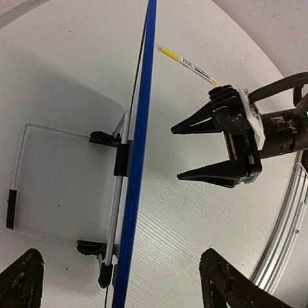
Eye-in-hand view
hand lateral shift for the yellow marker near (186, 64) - right: 5 inches
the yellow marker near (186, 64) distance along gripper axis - 15 inches
